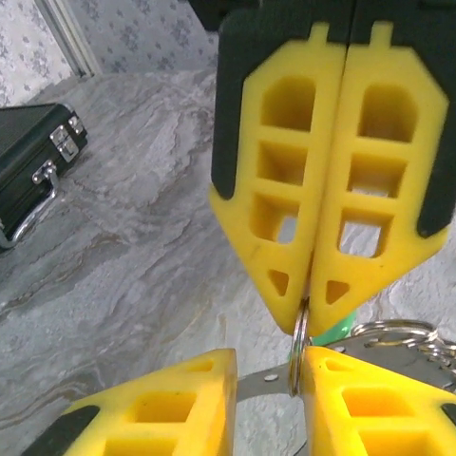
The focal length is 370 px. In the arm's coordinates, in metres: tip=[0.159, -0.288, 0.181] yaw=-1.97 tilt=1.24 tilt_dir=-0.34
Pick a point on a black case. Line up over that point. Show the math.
Black case: pixel (11, 151)
Going straight down, the gripper lands: below the picture
Error right in the picture ≈ -0.303 m
Error up in the picture ≈ 0.307 m
Picture right, in the arm's axes = (cos(yaw), sin(yaw)) = (cos(-1.97), sin(-1.97)) = (-0.389, -0.921)
Picture up, in the arm's axes = (-sin(yaw), cos(yaw)) = (0.921, -0.389)
Move = error right * picture right + error up * picture up = -0.303 * (-0.389, -0.921) + 0.307 * (0.921, -0.389) = (0.401, 0.160) m
Goal = tip + move = (0.159, -0.288) + (0.401, 0.160) = (0.560, -0.128) m
Length of the move = sqrt(0.401^2 + 0.160^2) = 0.432 m
Lined up already (within 0.02 m)? 0.432 >= 0.02, so no
